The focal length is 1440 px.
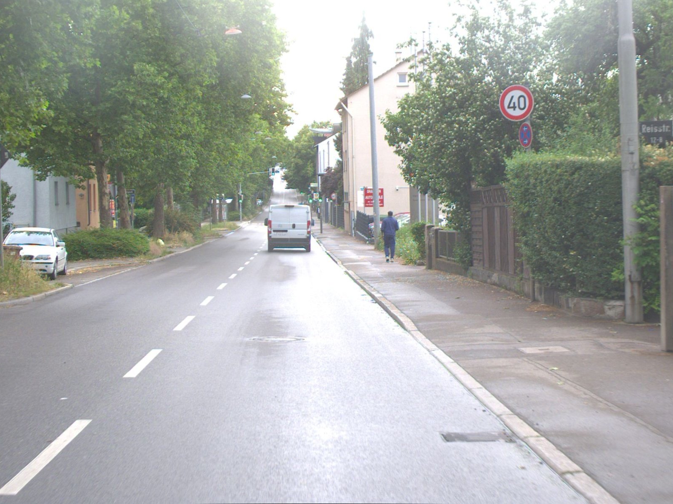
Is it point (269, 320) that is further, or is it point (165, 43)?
point (165, 43)

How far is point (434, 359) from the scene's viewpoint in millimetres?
16126

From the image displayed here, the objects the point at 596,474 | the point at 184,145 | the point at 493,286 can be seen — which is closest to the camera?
the point at 596,474

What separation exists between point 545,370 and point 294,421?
13.5 feet

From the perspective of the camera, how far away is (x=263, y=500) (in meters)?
8.02

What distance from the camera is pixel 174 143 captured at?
60.0 meters

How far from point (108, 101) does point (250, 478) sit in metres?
46.0

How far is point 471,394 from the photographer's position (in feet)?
42.6

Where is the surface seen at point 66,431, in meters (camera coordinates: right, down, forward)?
(-1.99, 1.32, 10.61)

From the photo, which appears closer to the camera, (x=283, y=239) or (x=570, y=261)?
(x=570, y=261)

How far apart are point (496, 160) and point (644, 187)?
12.9 m

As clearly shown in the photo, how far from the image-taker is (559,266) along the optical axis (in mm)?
22453

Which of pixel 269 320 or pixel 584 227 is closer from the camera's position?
pixel 584 227

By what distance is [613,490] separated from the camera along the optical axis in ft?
27.2

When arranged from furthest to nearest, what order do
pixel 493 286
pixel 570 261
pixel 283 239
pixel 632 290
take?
pixel 283 239
pixel 493 286
pixel 570 261
pixel 632 290

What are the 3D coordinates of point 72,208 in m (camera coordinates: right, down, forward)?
(-13.43, -2.22, 73.06)

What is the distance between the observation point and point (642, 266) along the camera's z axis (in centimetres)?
1912

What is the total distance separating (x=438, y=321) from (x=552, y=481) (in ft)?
40.9

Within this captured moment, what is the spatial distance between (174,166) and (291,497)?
6174cm

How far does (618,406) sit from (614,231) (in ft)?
27.2

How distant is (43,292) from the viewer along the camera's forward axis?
27858 millimetres

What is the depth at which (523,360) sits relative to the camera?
1567cm

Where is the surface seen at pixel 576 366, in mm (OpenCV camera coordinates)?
(2446, 1161, 14775)
